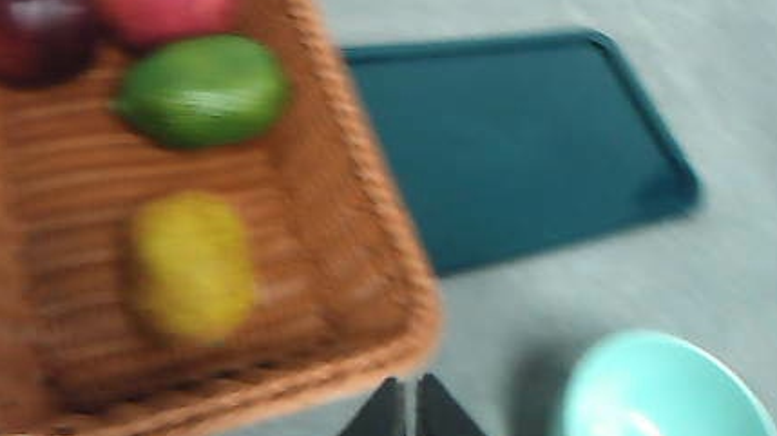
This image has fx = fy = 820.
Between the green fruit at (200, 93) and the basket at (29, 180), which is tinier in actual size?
green fruit
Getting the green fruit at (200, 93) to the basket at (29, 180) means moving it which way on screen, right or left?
left
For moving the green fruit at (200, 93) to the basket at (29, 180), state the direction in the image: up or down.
down
